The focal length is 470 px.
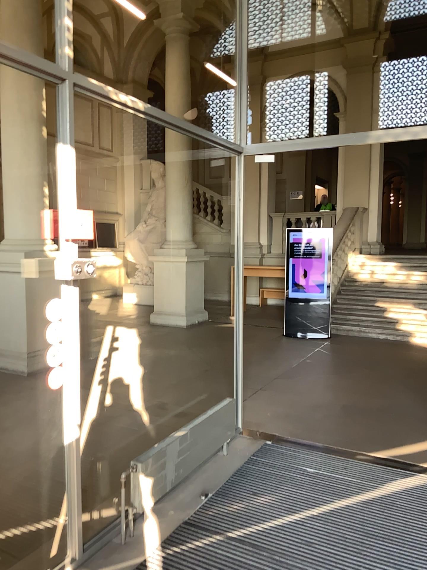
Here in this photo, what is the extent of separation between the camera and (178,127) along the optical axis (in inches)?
114

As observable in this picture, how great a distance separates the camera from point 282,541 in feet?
8.21

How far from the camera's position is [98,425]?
391cm

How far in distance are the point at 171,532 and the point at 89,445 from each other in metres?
1.24

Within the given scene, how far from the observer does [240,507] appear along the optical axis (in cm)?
281

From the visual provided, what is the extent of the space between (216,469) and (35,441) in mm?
1477

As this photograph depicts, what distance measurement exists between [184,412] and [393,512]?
2126 mm

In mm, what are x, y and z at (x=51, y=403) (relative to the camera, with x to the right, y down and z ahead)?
(-1535, 1180, 4496)

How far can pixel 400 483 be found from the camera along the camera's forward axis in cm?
310

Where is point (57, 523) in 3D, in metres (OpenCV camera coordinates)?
(-0.80, 1.27, 2.45)

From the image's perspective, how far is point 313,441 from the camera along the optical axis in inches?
148

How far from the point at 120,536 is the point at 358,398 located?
9.79ft

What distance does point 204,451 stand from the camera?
3.21m

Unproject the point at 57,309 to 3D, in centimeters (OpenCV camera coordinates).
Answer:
(-70, 14, 215)

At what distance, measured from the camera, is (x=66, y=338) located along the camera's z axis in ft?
7.09

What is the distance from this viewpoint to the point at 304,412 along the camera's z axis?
4398 millimetres
